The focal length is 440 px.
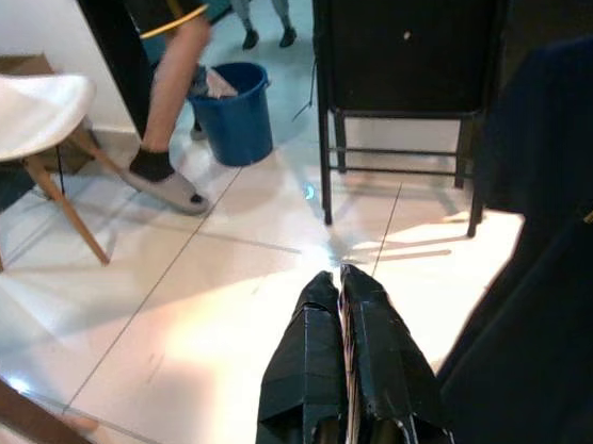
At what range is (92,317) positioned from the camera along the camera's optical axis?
1017 mm

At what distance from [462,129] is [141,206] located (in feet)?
3.002

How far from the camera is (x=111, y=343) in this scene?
3.165ft

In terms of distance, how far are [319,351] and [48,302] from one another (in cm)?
117.6

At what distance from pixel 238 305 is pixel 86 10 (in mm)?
911

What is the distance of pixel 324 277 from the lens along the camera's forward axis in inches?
3.97

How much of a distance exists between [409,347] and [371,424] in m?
0.017

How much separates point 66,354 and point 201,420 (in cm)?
36.2

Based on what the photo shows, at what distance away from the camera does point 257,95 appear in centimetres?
122.0

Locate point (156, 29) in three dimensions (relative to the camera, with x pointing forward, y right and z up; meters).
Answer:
(1.043, -0.345, 0.474)

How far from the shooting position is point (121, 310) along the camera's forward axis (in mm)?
1021

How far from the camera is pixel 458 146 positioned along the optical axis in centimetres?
107.6

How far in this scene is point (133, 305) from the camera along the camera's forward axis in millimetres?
1026

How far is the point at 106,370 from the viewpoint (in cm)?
92.3

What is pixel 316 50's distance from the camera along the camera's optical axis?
3.074 ft

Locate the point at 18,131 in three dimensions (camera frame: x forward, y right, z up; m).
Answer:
(0.967, -0.628, 0.205)

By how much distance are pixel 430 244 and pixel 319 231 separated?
0.277 metres

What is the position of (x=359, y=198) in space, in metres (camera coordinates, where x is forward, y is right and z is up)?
(1.163, 0.170, 0.064)
